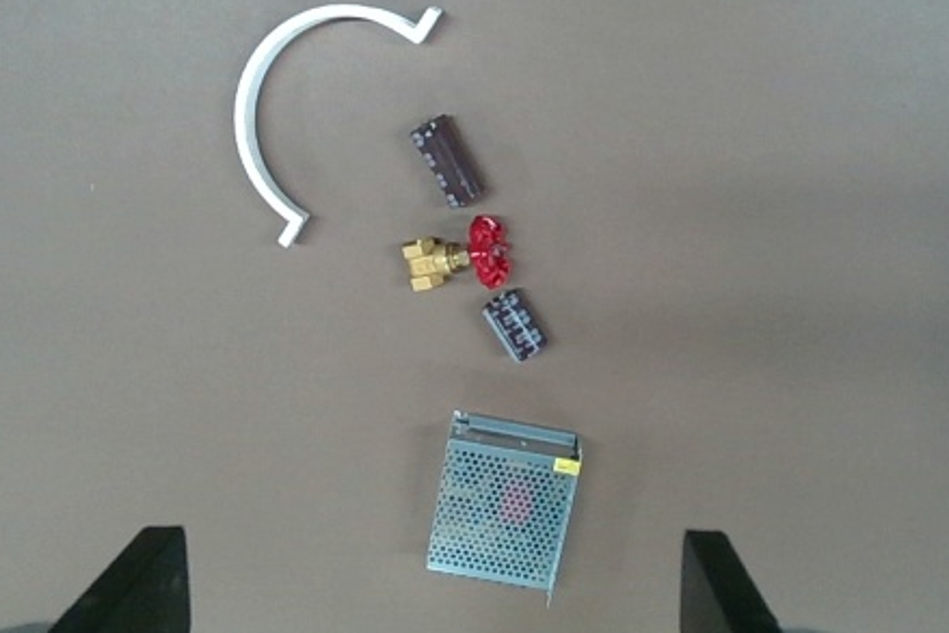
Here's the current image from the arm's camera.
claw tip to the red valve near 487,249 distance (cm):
42
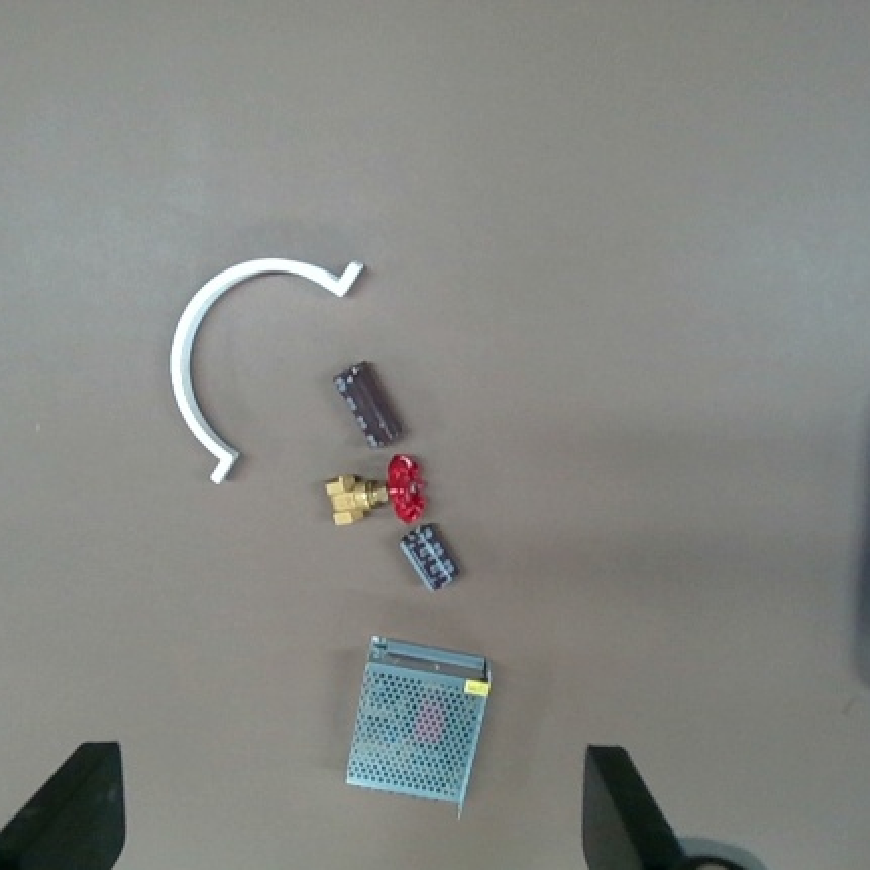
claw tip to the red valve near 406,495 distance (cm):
42
